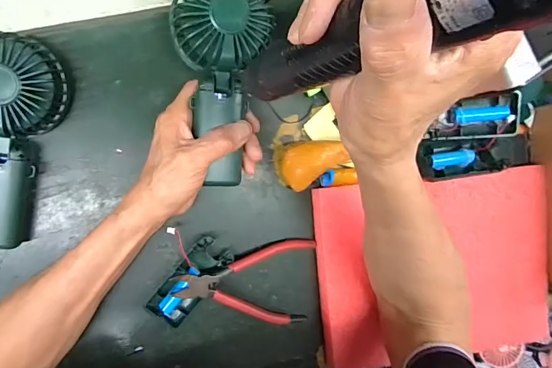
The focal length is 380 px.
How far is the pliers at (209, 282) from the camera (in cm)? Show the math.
Edge pixels: (172, 295), (315, 243)
True size across the line of sight ≈ 15.3 cm
Size in pixels = √((315 - 172)² + (295 - 243)²) = 152 px
Depth = focal length × true size / size in pixels = 380 × 15.3 / 152 = 38.2 cm
